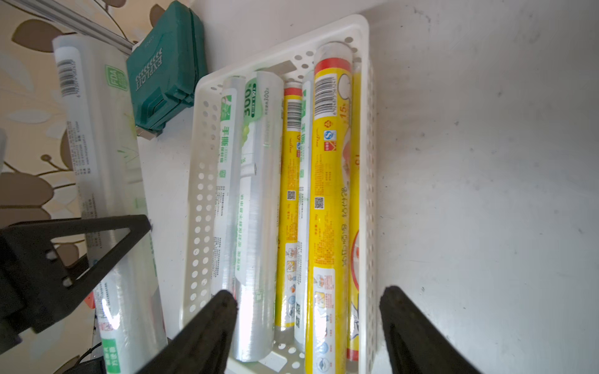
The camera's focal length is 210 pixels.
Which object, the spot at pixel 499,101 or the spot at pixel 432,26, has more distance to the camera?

The spot at pixel 432,26, it's more distant.

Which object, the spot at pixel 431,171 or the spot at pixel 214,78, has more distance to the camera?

The spot at pixel 214,78, it's more distant.

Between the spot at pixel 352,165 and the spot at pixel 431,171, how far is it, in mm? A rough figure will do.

Somewhere around 85 millimetres.

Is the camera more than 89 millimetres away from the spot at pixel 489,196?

yes

